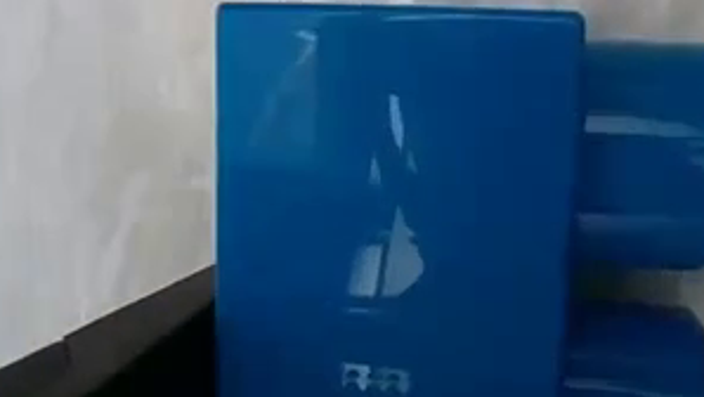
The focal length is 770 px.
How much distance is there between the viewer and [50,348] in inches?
3.12

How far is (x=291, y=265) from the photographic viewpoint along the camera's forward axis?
3.18 inches

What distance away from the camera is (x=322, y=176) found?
0.257 ft

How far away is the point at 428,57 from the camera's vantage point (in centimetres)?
7.4

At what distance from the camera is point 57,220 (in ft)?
0.402

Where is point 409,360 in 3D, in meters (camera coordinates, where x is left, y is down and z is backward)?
(-0.006, 0.017, -0.080)

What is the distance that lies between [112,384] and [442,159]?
0.037m

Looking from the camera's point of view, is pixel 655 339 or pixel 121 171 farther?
pixel 121 171

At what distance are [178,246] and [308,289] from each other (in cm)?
4.4

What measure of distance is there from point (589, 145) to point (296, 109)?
1.19 inches

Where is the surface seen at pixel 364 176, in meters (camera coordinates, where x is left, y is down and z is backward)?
(-0.001, -0.002, -0.077)

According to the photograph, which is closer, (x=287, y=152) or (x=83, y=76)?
(x=287, y=152)

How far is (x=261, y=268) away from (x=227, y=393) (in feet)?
0.047

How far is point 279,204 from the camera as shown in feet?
0.262

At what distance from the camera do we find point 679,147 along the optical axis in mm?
76

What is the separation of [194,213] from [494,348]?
0.056 metres

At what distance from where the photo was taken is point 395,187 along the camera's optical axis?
7.7 cm

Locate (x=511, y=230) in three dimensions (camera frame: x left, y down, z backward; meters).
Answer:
(-0.016, 0.003, -0.075)

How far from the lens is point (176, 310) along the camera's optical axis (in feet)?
0.291

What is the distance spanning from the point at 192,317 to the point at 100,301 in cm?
4.2

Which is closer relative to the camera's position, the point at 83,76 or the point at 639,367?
the point at 639,367
